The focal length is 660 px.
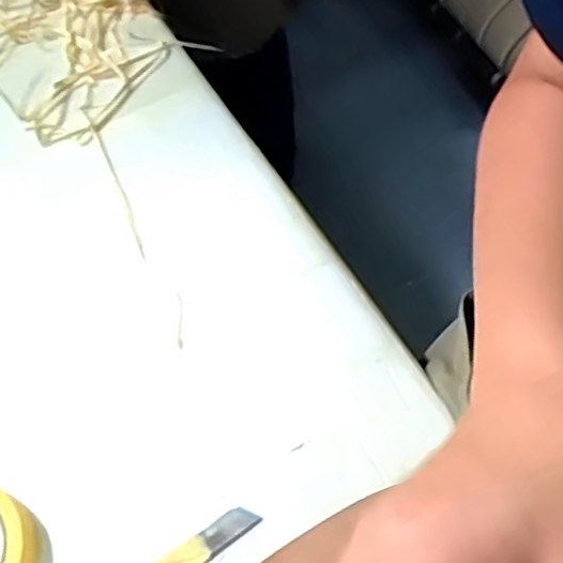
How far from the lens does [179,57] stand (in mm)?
689

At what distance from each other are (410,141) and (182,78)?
3.847ft

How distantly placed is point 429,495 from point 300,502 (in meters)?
0.282

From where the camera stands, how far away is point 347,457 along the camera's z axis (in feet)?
1.481

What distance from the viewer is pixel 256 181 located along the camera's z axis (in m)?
0.582

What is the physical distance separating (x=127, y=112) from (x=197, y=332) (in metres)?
0.261

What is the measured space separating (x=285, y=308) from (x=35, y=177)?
11.99 inches

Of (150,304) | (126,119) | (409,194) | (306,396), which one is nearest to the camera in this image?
(306,396)

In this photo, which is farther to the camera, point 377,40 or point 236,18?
point 377,40

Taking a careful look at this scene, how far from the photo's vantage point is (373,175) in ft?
5.669

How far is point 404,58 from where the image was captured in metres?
1.535

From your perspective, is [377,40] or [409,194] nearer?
[377,40]

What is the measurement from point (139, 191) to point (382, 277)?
4.578 ft

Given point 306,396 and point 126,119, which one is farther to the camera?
point 126,119

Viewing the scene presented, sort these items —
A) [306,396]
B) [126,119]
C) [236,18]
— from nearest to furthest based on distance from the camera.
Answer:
[306,396], [126,119], [236,18]

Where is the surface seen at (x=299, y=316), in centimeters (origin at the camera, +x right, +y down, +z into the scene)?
(1.4, 2.7, 50.5)

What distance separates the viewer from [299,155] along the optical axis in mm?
1499

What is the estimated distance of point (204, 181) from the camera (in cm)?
58.8

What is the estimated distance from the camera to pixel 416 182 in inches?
72.31

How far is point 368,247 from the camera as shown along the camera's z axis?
1.847m

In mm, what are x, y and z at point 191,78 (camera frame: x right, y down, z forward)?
(-90, -203, 666)

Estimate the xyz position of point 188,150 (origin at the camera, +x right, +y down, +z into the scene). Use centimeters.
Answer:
(-8.5, -12.1, 61.5)
